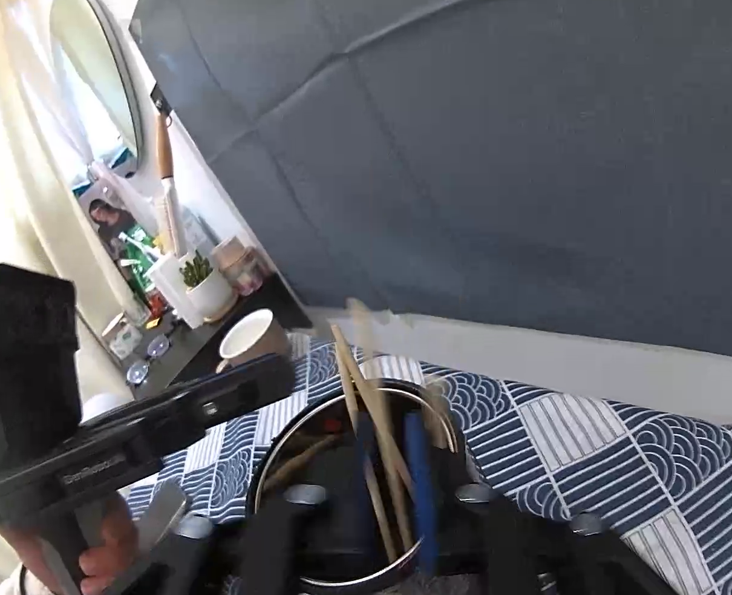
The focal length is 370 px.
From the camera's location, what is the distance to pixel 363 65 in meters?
0.27

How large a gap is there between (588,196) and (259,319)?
18.35 inches

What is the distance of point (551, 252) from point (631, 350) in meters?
0.12

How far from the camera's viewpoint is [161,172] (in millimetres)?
530

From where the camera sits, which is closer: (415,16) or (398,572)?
(398,572)

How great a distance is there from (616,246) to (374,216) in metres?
0.24

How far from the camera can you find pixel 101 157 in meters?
0.96

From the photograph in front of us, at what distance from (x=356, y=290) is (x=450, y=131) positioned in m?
0.30

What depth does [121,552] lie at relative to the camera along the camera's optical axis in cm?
12.0

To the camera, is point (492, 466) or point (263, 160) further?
point (263, 160)

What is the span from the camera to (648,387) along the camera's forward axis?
24.5 centimetres

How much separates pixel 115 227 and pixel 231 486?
99.8cm

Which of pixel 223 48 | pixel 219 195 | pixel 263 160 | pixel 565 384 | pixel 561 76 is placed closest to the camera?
pixel 561 76

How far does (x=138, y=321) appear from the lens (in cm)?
97.2

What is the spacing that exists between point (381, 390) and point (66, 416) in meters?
0.17

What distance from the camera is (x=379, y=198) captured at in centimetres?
37.0

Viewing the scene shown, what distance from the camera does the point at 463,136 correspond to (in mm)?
261

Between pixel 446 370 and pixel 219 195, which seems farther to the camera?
pixel 219 195

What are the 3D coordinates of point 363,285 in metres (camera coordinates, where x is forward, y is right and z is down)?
(0.505, -0.003, -0.016)

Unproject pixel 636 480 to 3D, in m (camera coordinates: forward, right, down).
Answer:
(0.194, 0.197, 0.129)

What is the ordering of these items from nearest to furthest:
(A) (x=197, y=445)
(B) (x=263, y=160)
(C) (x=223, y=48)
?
(C) (x=223, y=48)
(B) (x=263, y=160)
(A) (x=197, y=445)

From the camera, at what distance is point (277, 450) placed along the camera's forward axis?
0.17 m

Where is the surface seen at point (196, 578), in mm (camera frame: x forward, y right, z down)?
(53, -35, 55)
